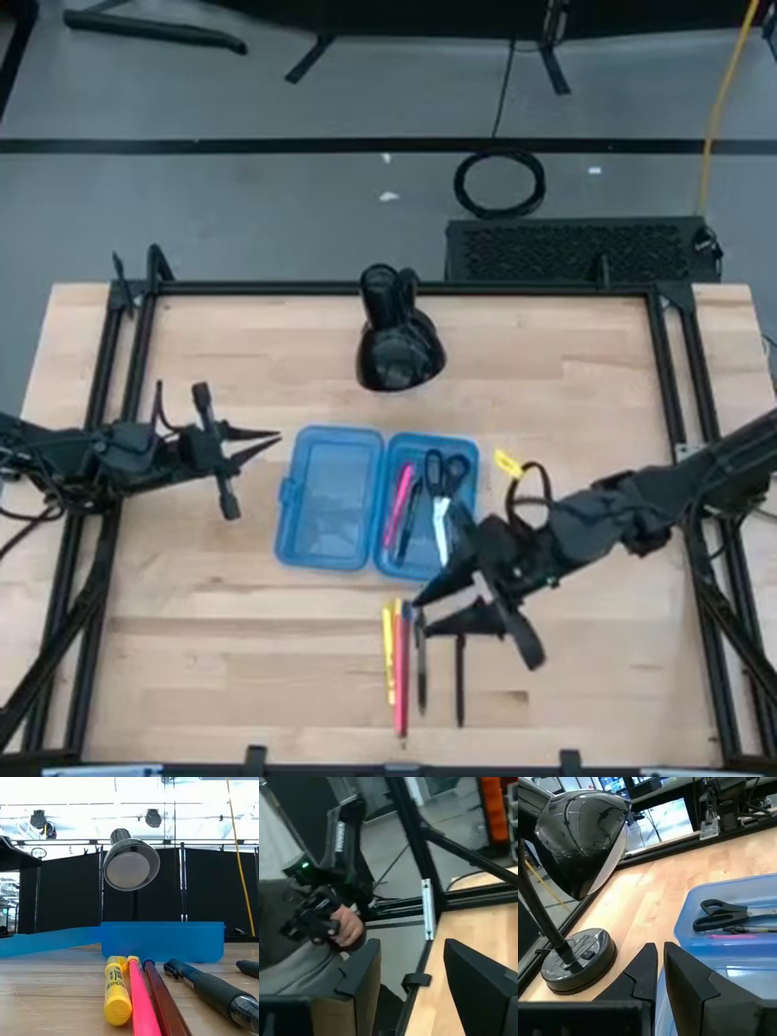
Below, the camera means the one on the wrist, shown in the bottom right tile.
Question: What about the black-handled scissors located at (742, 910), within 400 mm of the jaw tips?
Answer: Yep

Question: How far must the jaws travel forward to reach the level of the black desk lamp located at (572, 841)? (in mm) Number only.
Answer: 155

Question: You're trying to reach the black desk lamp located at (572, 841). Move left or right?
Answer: left

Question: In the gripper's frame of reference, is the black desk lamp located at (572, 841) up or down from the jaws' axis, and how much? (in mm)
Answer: up: 39

